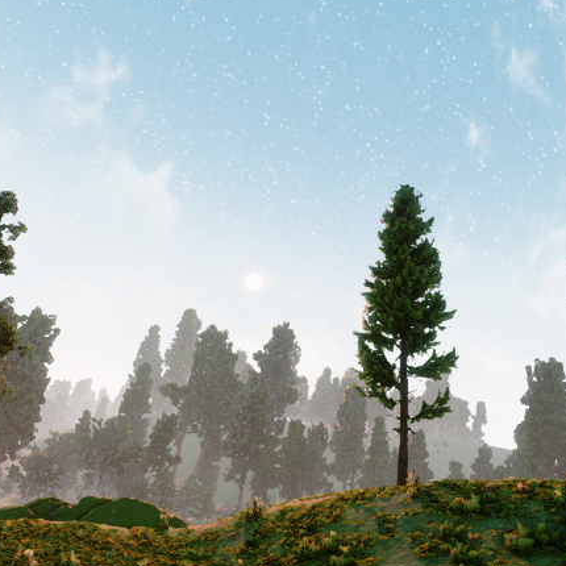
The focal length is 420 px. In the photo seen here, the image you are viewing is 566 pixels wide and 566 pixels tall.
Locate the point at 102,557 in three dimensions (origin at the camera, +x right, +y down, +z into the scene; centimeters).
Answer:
(-514, 796, 1187)

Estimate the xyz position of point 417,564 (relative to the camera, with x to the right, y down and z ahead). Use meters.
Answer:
(3.30, 6.83, 9.24)

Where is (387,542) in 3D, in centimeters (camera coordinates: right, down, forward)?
(295, 726, 1074)

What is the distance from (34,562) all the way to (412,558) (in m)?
8.88

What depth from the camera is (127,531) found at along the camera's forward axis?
15.0m

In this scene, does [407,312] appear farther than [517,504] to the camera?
Yes

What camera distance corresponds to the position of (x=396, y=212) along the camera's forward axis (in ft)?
81.2

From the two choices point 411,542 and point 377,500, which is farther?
point 377,500

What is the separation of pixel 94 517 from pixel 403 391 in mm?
14548

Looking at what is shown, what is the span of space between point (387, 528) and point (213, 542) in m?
6.15

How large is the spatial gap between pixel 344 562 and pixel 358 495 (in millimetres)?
5141

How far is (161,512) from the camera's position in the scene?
19.2 metres

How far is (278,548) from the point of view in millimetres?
12438

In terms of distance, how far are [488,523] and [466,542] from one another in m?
1.19

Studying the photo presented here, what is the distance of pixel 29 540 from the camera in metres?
11.9

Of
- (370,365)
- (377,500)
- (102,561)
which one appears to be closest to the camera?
(102,561)

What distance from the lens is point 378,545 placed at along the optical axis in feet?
35.3

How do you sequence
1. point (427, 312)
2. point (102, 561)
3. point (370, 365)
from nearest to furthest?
point (102, 561), point (370, 365), point (427, 312)

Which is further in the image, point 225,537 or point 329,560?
point 225,537

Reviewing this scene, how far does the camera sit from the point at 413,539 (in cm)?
1045

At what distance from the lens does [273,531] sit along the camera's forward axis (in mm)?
13639

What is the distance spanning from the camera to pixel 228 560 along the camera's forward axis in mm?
12390

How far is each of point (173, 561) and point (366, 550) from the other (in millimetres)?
5977
